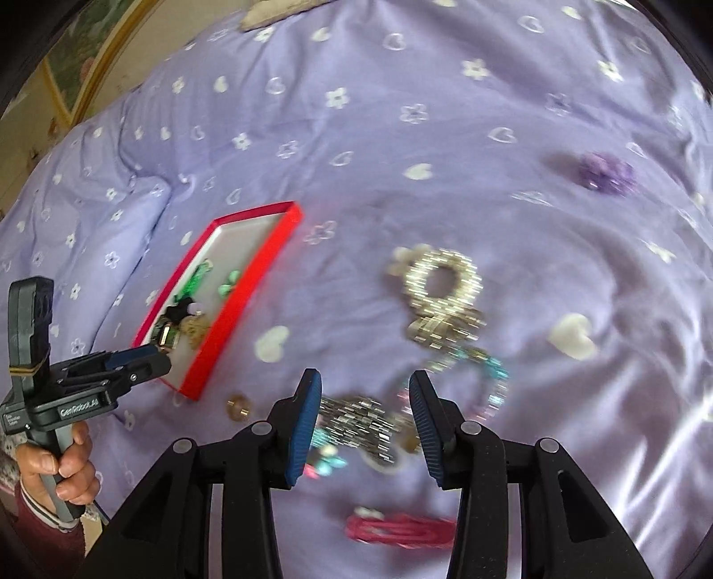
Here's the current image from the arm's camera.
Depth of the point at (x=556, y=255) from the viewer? 0.176 m
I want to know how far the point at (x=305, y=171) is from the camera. 0.415 m
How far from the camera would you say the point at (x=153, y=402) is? 0.263 m
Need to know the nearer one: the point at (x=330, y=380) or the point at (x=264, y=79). the point at (x=330, y=380)
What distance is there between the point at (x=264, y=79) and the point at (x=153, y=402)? 0.579 m
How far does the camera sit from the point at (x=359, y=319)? 0.220 m
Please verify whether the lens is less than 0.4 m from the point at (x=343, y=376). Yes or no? yes
